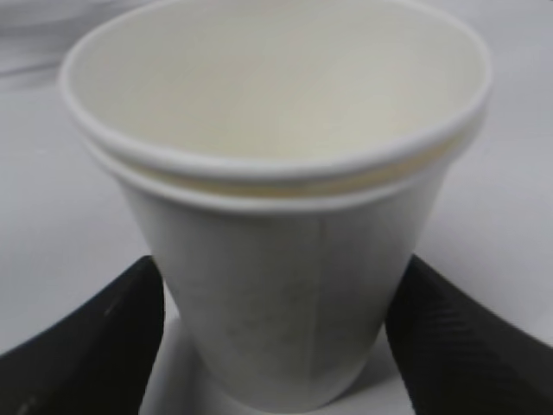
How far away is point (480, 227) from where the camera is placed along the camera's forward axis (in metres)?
0.17

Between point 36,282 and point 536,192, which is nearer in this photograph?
point 36,282

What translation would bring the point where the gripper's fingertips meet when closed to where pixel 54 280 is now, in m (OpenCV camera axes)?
(-0.079, 0.006, 0.031)

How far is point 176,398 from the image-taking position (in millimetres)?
118

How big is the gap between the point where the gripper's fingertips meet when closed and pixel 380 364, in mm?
39

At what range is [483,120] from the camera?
0.22 metres

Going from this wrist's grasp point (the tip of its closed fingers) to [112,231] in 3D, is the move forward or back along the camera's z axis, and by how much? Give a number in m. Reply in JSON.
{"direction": "forward", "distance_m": 0.050}

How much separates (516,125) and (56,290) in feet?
0.73

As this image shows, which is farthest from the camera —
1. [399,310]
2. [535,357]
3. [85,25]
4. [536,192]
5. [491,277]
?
[85,25]

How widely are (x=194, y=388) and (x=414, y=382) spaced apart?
0.195 ft

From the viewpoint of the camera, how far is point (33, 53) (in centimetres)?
31.8

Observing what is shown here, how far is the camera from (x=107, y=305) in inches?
3.49

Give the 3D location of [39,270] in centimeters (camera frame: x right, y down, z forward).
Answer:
(-8.7, 2.9, 15.6)

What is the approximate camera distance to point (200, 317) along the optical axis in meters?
0.09

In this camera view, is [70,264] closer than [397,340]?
No

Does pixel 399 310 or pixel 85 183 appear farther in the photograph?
pixel 85 183

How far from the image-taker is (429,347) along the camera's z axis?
9.3cm

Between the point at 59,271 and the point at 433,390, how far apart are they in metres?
0.13

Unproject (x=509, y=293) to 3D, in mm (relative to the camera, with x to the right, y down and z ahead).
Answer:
(76, 34, 141)

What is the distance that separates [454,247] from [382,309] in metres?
0.07

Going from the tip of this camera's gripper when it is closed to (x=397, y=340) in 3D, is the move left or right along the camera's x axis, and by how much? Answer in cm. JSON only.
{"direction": "right", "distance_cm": 3.2}

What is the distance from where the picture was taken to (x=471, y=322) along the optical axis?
83mm

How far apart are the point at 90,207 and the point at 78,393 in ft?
0.41

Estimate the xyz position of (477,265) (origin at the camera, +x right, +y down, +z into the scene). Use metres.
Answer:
(0.070, 0.026, 0.150)

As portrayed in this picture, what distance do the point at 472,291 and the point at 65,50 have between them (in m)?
0.32

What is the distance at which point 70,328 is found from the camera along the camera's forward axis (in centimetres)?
8.1

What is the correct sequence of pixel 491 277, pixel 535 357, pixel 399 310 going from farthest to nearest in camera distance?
pixel 491 277 > pixel 399 310 > pixel 535 357
